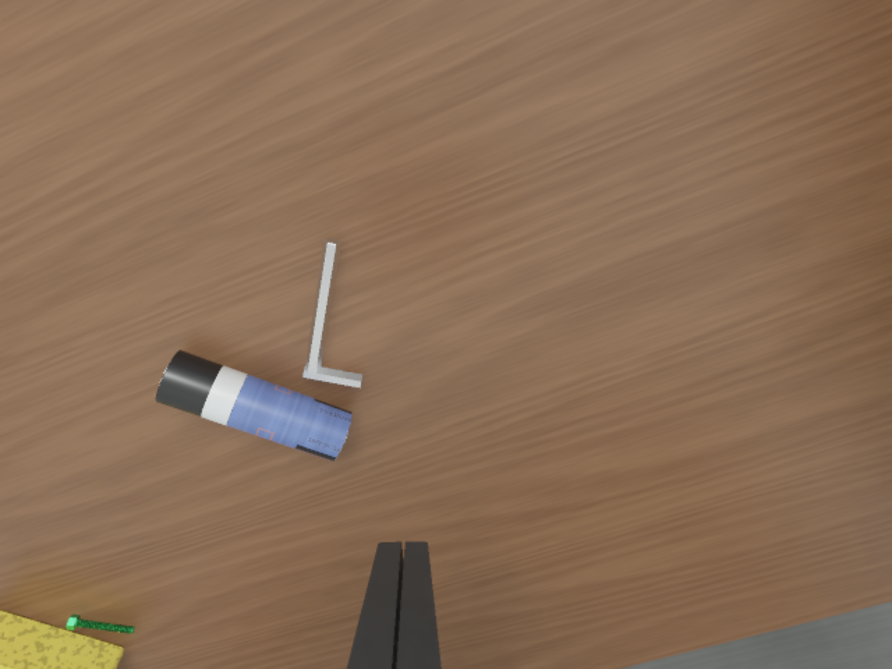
**Question:** The battery, left of the hand or right of it?
A) right
B) left
**Answer:** B) left

**Question:** Looking at the image, is the spot at (x=640, y=25) situated on the gripper's left or right?
A) right
B) left
**Answer:** A) right

**Question:** does the gripper's pointing line pass within 2 inches of the hex key
A) Yes
B) No
**Answer:** A) Yes

**Question:** left or right to line up w/ the bolt?
A) left
B) right
**Answer:** A) left

**Question:** Compute the lateral displacement of the spot at (x=119, y=91) from the center of the fingertips.
A) right by 3.5 inches
B) left by 3.5 inches
**Answer:** B) left by 3.5 inches

**Question:** Tell me the sideways offset of the spot at (x=810, y=462) relative to the end effector.
A) left by 6.9 inches
B) right by 6.9 inches
**Answer:** B) right by 6.9 inches

